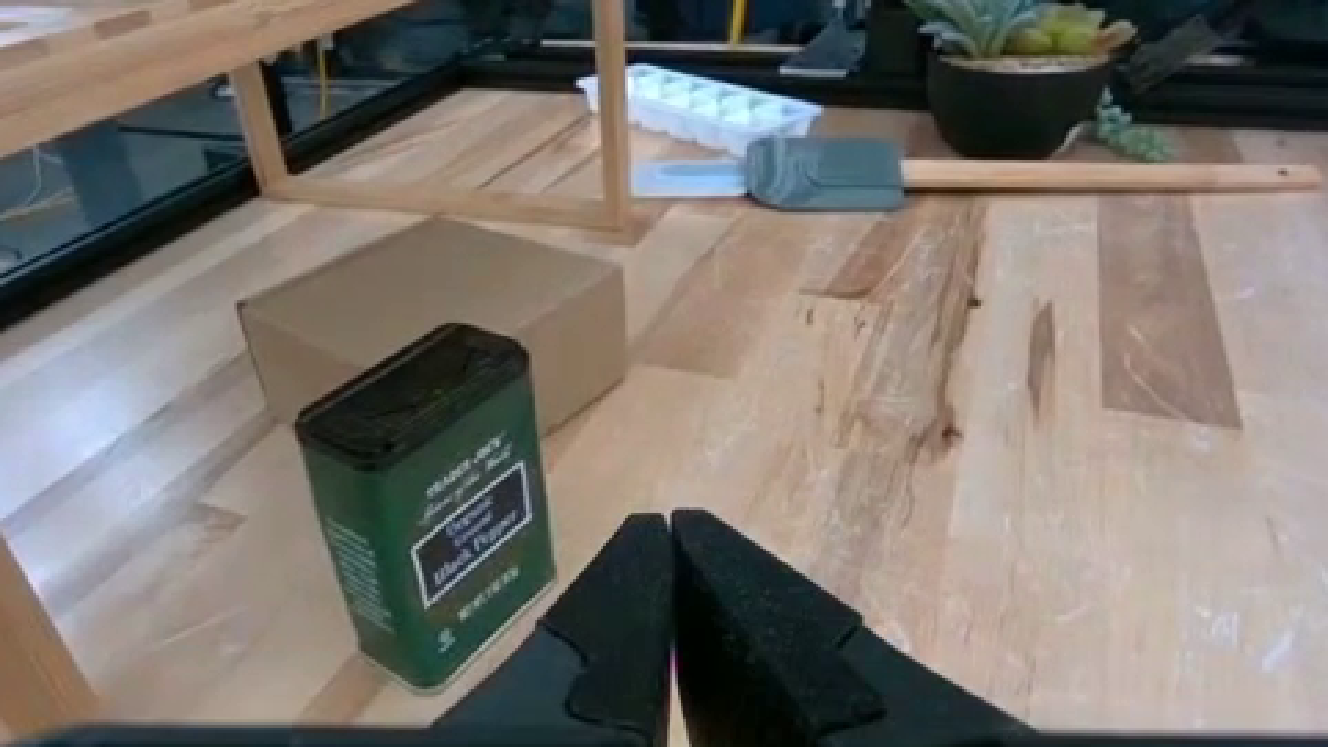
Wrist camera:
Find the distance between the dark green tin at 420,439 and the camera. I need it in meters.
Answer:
About 0.219 m.
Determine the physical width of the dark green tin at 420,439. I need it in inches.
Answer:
I'd say 2.4 in.
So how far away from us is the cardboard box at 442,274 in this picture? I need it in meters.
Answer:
Its depth is about 0.358 m.
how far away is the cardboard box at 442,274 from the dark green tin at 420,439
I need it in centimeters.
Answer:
Just about 15.3 cm.
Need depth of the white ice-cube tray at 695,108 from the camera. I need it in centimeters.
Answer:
Around 64.0 cm.
